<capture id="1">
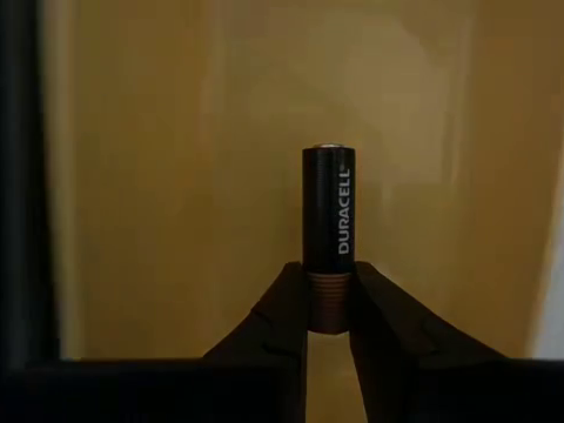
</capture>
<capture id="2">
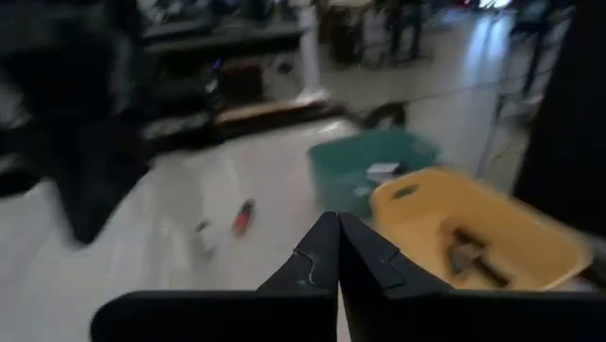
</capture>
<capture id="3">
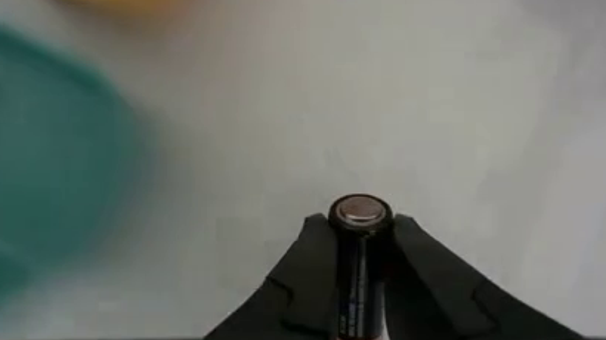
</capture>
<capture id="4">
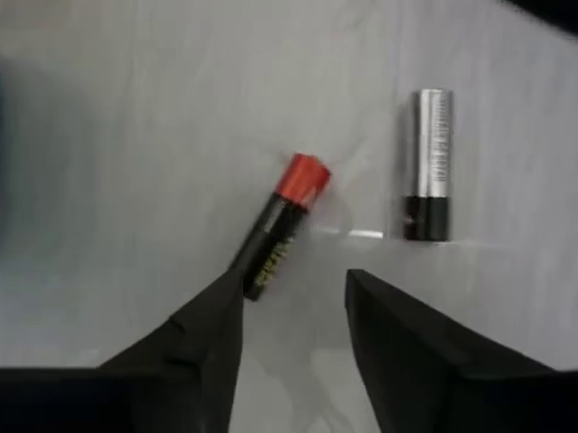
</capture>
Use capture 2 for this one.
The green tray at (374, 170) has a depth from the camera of 43.8 cm.
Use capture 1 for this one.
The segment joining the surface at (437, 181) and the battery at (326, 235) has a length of 4.8 cm.
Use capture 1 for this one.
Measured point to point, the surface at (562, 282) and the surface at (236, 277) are 10.5 cm apart.
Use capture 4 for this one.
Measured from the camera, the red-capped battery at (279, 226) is 12.1 cm away.
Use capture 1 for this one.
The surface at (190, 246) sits 11.5 cm from the camera.
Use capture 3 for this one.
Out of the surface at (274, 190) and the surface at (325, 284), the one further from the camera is the surface at (274, 190).
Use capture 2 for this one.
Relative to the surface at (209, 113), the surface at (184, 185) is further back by 22.7 cm.
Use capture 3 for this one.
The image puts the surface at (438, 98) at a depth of 22.3 cm.
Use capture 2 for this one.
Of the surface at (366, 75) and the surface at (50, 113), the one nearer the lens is the surface at (50, 113).
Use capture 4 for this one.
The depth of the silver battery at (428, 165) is 12.5 cm.
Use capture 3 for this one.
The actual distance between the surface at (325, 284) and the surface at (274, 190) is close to 15.0 cm.
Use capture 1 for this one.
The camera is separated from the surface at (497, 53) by 10.9 cm.
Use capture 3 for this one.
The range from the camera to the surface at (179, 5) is 22.9 cm.
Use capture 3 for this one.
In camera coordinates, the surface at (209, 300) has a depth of 21.8 cm.
